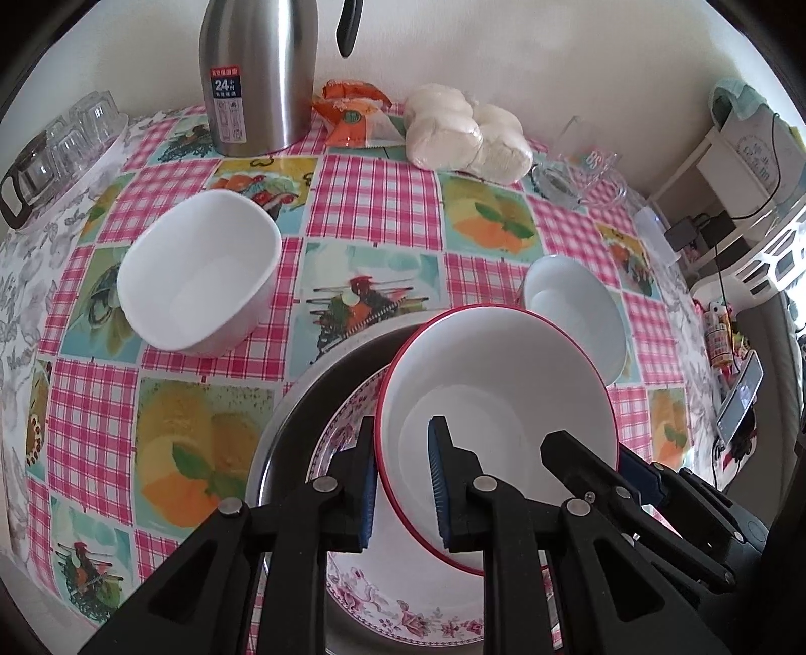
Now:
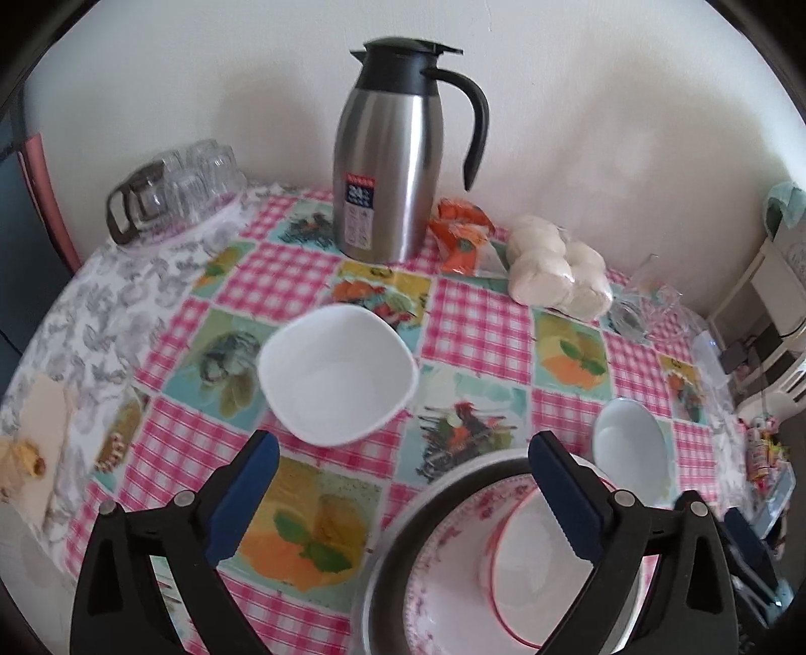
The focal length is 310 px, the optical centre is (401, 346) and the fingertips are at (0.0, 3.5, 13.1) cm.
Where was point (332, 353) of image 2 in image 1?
[199, 251]
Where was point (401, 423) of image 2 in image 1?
[288, 312]
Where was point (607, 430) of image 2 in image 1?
[543, 293]
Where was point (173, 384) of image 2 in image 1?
[67, 340]
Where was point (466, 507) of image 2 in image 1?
[358, 397]
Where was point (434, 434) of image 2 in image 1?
[328, 317]
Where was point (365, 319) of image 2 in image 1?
[227, 201]
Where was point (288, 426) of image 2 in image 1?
[144, 338]
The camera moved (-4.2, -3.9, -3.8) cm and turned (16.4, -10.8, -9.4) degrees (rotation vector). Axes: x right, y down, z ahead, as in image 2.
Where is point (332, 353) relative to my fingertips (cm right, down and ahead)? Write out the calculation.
Match in image 1: (199, 251)
Lens distortion: too large to triangulate
Depth by eye ≈ 28.1 cm
Right of the camera = (x - centre x) × depth / focal length = (332 - 401) × 28.1 / 310 = -6.3 cm
Down from the camera = (y - centre y) × depth / focal length = (353 - 346) × 28.1 / 310 = 0.6 cm
Offset = (right, down, depth) - fingertips = (-6.3, 0.6, 28.1) - (0.0, 3.5, 13.1) = (-6.3, -2.9, 15.0) cm
Between the fingers? no
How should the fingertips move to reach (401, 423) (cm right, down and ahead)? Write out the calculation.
Match in image 1: (288, 312)
Lens distortion: too large to triangulate
Depth by eye ≈ 26.8 cm
Right of the camera = (x - centre x) × depth / focal length = (401 - 401) × 26.8 / 310 = 0.0 cm
Down from the camera = (y - centre y) × depth / focal length = (423 - 346) × 26.8 / 310 = 6.7 cm
Offset = (right, down, depth) - fingertips = (0.0, 6.7, 26.8) - (0.0, 3.5, 13.1) = (0.0, 3.2, 13.7) cm
Between the fingers? no
